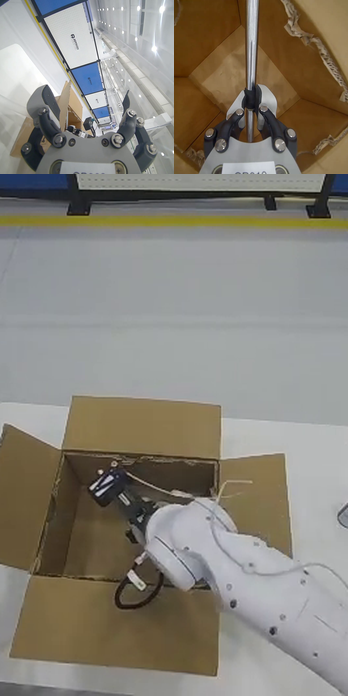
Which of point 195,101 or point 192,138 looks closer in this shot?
point 192,138

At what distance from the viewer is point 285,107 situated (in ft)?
0.887

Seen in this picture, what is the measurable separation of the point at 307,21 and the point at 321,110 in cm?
18.8

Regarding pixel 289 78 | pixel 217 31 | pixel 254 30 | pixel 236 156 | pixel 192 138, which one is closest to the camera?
pixel 236 156

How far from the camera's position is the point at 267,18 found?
0.132 m

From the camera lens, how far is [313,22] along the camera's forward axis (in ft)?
0.308

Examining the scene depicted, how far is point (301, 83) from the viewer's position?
0.201 metres

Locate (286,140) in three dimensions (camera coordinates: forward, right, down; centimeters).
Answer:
(6.9, 2.1, 4.6)

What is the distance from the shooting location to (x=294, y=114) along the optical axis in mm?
239

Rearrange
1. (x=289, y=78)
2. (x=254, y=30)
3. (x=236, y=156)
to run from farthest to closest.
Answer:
(x=289, y=78) → (x=254, y=30) → (x=236, y=156)

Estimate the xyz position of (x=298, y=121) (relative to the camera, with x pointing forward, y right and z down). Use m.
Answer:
(0.216, 0.096, 0.090)

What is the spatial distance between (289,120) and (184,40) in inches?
11.93

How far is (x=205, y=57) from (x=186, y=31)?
0.106 meters

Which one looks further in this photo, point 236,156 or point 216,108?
point 216,108

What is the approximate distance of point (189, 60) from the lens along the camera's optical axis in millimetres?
173

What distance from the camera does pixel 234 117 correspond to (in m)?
0.079

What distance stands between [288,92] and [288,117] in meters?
0.074

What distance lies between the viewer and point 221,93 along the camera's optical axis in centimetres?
23.7

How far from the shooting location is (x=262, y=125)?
0.286ft

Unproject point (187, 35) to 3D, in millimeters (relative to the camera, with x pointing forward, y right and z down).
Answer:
(120, -127, -90)

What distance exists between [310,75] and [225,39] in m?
0.233

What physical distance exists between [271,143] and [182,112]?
186 mm

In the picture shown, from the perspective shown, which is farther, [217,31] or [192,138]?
[217,31]
